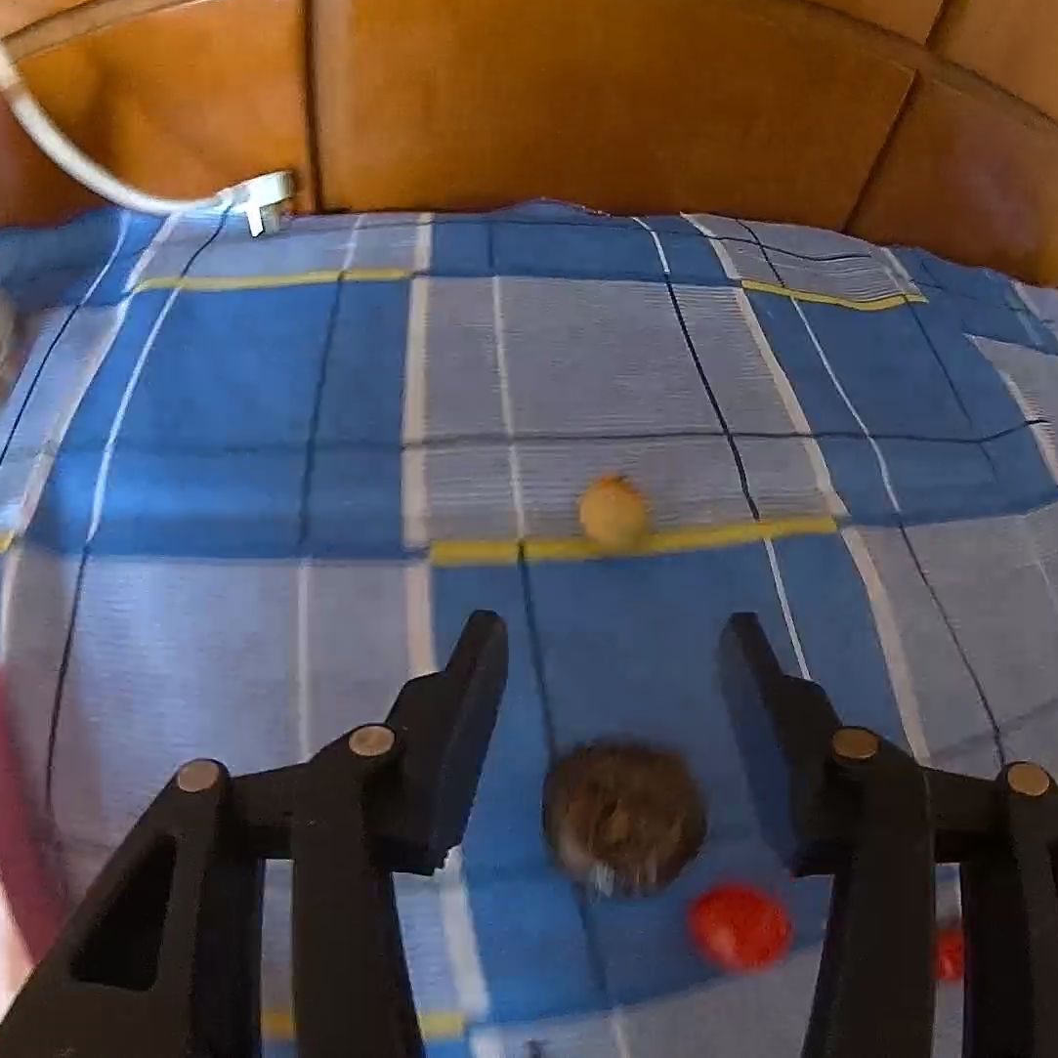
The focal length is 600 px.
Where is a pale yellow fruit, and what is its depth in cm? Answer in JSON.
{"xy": [613, 509], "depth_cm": 20.6}
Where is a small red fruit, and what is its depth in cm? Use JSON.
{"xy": [740, 927], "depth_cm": 12.9}
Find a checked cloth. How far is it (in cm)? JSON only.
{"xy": [227, 395], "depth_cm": 21.4}
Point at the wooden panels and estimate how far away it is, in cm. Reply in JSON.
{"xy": [617, 82], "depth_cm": 29.9}
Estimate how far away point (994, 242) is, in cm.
46.0
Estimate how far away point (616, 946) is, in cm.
13.5
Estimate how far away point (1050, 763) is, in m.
0.19
